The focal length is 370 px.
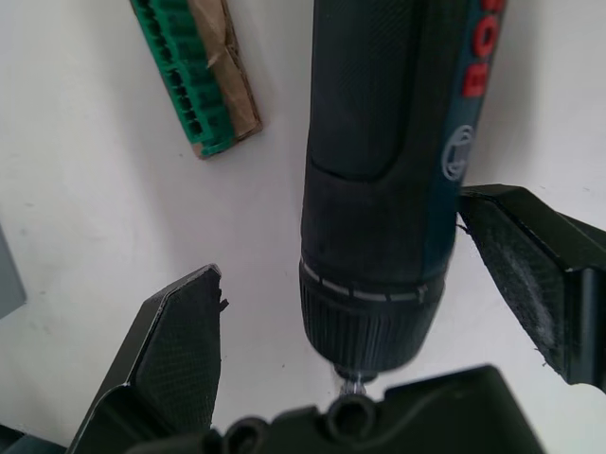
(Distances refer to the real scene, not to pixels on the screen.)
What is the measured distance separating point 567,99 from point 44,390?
0.257 metres

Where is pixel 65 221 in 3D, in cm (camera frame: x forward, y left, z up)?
(15.1, 9.7, 0.1)

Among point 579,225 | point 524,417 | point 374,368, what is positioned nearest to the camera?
point 524,417

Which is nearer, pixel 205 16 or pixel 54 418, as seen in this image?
pixel 205 16

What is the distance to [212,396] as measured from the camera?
8.6 centimetres

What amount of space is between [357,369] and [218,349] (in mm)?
38

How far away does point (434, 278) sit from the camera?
0.281ft

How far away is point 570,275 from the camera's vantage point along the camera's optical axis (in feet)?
0.204

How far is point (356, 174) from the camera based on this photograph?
0.080 meters

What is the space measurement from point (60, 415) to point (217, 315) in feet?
0.553

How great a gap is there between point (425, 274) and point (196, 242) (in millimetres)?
82

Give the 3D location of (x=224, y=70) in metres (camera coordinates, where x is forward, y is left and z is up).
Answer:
(0.107, 0.023, 0.045)

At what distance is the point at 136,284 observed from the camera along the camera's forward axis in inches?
5.91

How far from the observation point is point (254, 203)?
12.1 cm

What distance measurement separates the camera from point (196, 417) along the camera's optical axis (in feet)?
0.249

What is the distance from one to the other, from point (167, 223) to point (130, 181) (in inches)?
0.79

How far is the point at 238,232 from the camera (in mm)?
125

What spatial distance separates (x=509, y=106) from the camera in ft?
0.293

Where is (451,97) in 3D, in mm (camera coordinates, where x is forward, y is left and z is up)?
(69, -28, 23)

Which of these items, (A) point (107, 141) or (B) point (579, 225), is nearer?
(B) point (579, 225)

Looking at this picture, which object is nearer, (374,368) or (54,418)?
(374,368)

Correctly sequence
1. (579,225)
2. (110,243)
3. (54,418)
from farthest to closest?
(54,418) > (110,243) > (579,225)

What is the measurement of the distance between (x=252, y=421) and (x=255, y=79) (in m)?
0.090
